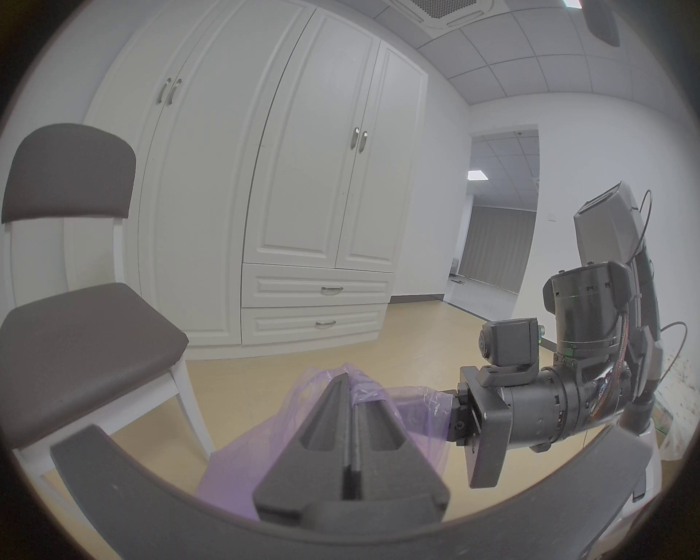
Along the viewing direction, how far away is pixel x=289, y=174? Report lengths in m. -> 0.642 meters
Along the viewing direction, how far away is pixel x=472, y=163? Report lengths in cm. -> 348.3 centimeters
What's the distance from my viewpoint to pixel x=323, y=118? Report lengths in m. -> 0.625 meters
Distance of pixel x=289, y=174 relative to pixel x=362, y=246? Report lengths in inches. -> 18.3 inches
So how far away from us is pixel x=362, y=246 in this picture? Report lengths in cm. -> 91.3 centimeters
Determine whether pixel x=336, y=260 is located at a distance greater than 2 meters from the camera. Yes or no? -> No
